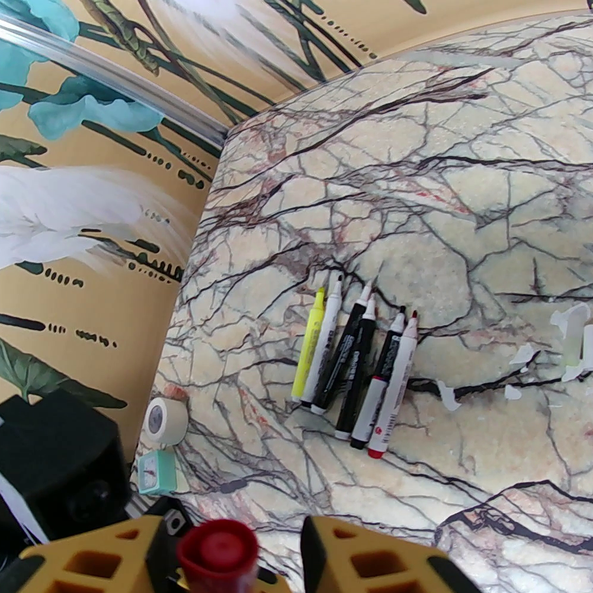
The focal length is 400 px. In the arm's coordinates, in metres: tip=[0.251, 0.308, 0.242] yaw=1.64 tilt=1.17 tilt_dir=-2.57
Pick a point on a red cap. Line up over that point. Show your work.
Red cap: pixel (216, 553)
Where the gripper would land: (486, 467)
Offset right in the image ~ -0.002 m
Offset up in the image ~ -0.012 m
Image right, in the arm's axes = (cos(yaw), sin(yaw)) = (cos(1.64), sin(1.64)) = (-0.069, 0.998)
Image up, in the arm's axes = (-sin(yaw), cos(yaw)) = (-0.998, -0.069)
Move = offset right * image right + offset up * image up = -0.002 * (-0.069, 0.998) + (-0.012) * (-0.998, -0.069) = (0.012, -0.001) m
Goal = tip + move = (0.251, 0.308) + (0.012, -0.001) = (0.263, 0.307) m
Distance to move = sqrt(0.012**2 + (-0.001)**2) = 0.012 m
Already lined up (within 0.02 m)? 0.012 < 0.02, so yes
